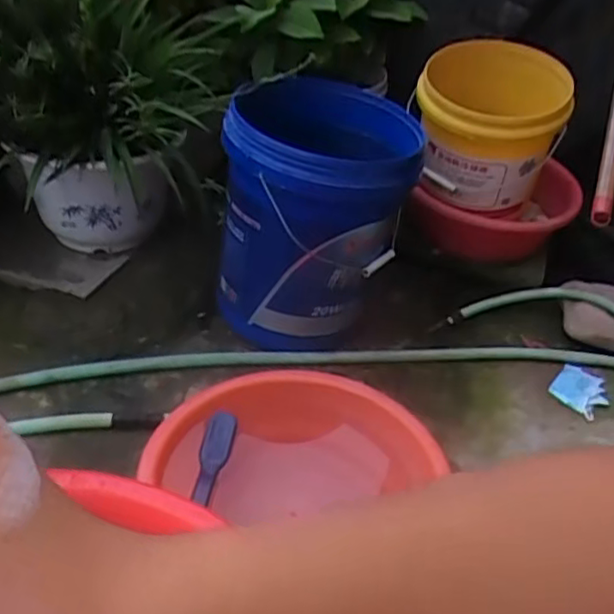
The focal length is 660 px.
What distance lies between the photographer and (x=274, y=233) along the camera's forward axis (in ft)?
3.196

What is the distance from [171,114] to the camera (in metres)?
1.093

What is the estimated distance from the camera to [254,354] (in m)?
1.070

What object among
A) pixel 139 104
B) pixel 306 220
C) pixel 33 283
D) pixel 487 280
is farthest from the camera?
pixel 487 280

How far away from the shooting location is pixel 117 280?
1143mm

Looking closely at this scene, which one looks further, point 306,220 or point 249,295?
point 249,295

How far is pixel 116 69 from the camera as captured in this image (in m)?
1.034

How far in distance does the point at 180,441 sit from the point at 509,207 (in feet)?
2.429

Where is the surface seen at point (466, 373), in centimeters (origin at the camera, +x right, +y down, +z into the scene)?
(26.9, 11.2, 110.7)

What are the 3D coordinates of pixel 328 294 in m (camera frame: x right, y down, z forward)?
(0.033, -0.020, 1.042)

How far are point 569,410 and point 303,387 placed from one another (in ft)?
1.484

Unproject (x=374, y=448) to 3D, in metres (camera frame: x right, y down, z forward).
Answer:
(0.092, 0.194, 0.900)

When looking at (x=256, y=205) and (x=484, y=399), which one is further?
(x=484, y=399)

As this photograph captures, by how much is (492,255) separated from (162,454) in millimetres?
765

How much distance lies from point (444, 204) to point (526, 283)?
0.874ft

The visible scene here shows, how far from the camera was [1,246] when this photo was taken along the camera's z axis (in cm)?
117.4

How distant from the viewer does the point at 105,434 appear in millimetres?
940

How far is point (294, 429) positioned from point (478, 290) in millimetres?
526

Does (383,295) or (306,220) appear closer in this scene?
(306,220)

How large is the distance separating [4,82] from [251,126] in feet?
1.303

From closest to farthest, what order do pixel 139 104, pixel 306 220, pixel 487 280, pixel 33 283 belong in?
pixel 306 220, pixel 139 104, pixel 33 283, pixel 487 280

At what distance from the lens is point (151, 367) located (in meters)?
1.047

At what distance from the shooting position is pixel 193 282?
1136mm
